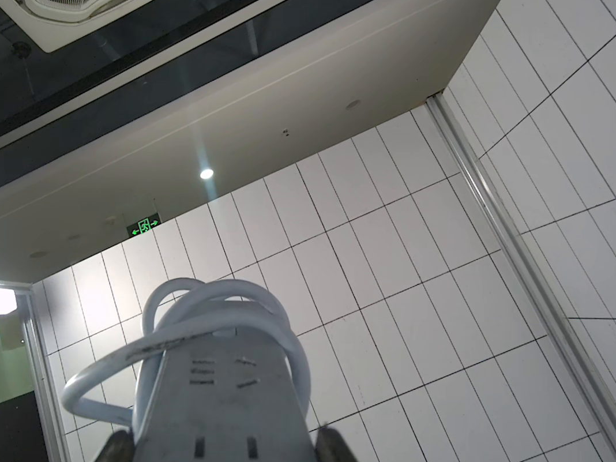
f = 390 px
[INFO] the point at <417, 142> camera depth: 91 cm
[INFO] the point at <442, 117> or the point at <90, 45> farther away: The point at <90, 45>
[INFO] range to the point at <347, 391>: 82 cm
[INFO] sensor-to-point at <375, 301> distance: 85 cm
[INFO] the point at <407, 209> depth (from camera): 88 cm
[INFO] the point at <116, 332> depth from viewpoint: 81 cm
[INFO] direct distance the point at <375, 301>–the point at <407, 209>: 20 cm
